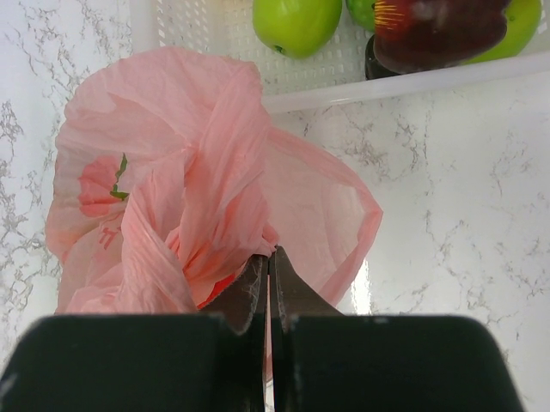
Operator: What's the range from the camera to the surface at <26, 17>? Report lengths in millimetres. Digits only.
Robot: 406
Operator: Would you say the surface at <526, 79> sits under 100 mm away from the camera? (Y/N)
Robot: N
Operator: Give the depth of the surface at <479, 97> relative to the camera. Report lengths in millimetres. Digits only.
Robot: 322
Operator: How far does the camera sit from the surface at <391, 166>? Report lengths in millimetres. Digits only.
Robot: 331
Operator: I'm wondering how far the surface at <543, 320> is from the surface at <254, 53>. Report lengths in millimetres. Digits only.
Robot: 382
Operator: Report the point-to-point distance between the surface at <182, 30> and the surface at <26, 17>. Report lengths in millimetres. Digits only.
Robot: 247
Operator: Does the gap between the lens and the surface at <543, 320> exceed 200 mm? (Y/N)
Robot: Y
